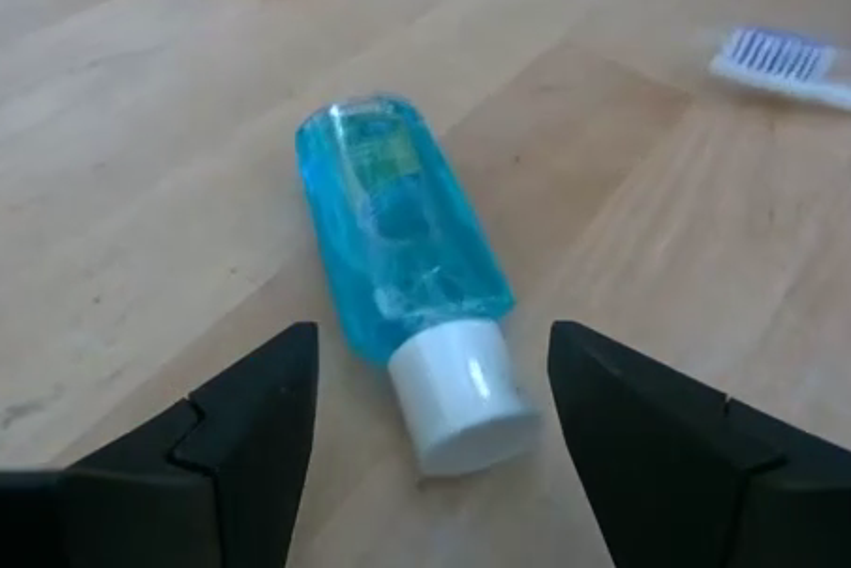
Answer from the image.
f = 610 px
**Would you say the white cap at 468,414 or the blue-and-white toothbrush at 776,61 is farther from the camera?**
blue-and-white toothbrush

